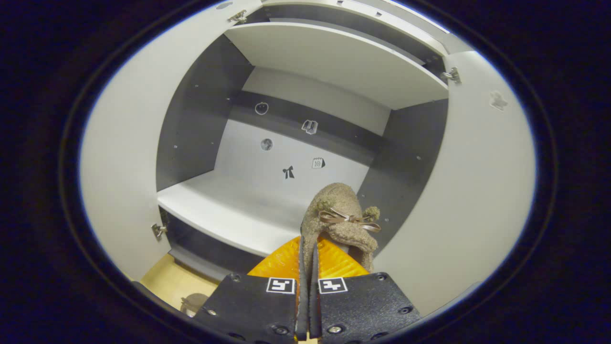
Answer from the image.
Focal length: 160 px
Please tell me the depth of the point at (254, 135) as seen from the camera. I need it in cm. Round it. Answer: 45
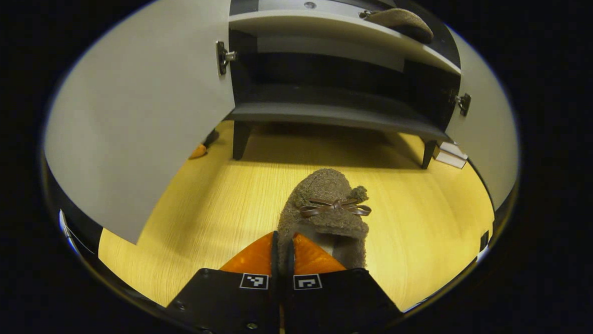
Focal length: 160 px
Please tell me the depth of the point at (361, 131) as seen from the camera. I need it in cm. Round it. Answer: 37
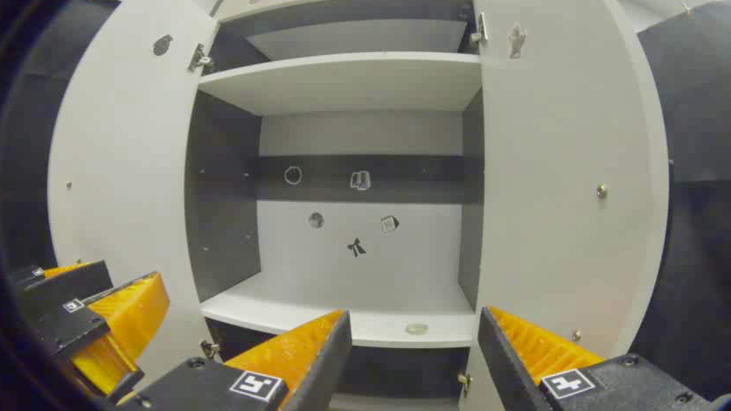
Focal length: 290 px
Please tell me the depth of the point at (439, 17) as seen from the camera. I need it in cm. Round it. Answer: 39
